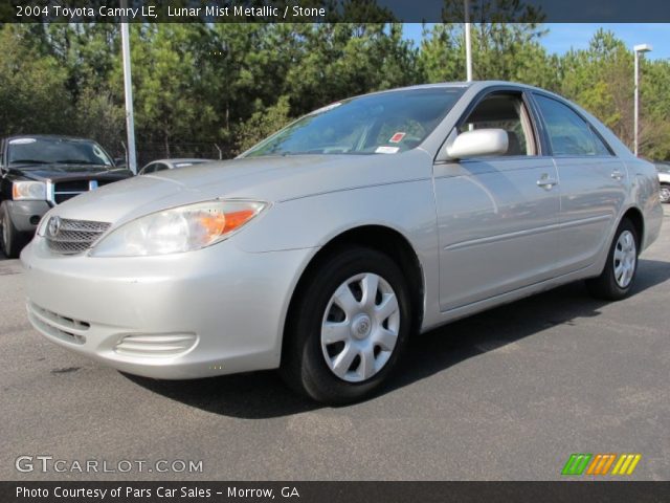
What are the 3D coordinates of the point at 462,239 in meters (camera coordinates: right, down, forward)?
(0.68, -0.06, 3.29)

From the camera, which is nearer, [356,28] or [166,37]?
[166,37]

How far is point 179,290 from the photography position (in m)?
2.41

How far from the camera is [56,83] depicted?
18.0 metres

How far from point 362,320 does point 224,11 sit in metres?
22.2

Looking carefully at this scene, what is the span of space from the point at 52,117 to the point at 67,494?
56.7 feet

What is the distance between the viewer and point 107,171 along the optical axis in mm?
7523

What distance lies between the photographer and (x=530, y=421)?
9.13 ft

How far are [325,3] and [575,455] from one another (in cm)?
2525

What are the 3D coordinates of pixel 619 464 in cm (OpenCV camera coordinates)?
(113, 85, 243)

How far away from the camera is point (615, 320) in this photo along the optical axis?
4.46 m

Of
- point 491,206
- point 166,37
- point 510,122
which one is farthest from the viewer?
point 166,37

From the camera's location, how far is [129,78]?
51.5ft

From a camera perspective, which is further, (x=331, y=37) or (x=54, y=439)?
(x=331, y=37)

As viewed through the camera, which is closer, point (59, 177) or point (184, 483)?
point (184, 483)

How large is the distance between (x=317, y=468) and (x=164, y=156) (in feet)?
66.3

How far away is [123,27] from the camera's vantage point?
50.4 feet

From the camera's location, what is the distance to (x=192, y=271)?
2.42 m

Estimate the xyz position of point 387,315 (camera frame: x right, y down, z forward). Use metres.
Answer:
(0.26, 0.32, 3.03)

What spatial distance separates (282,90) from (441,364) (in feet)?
72.4

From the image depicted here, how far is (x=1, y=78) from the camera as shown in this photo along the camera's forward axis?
16.2 m

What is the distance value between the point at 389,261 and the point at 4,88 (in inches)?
649

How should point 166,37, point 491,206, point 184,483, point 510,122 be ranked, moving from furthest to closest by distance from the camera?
point 166,37 > point 510,122 > point 491,206 > point 184,483
